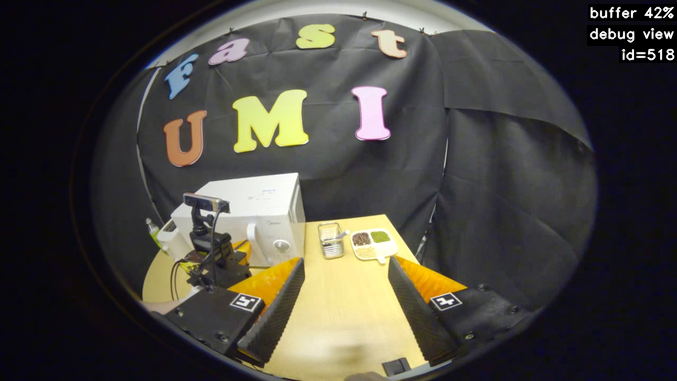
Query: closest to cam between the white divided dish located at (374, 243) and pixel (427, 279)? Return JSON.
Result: {"value": "pixel (427, 279)"}
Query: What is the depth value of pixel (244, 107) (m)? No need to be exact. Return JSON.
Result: {"value_m": 0.59}
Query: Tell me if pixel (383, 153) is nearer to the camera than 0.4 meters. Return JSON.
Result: {"value": false}
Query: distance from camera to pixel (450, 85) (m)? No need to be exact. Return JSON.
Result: {"value_m": 0.60}
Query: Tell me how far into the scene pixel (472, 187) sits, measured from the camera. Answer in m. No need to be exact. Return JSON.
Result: {"value_m": 0.68}
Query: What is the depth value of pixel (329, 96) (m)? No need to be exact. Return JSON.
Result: {"value_m": 0.66}
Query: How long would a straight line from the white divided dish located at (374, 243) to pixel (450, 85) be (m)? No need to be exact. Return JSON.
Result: {"value_m": 1.03}
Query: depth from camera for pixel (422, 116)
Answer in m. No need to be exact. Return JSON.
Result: {"value_m": 0.73}
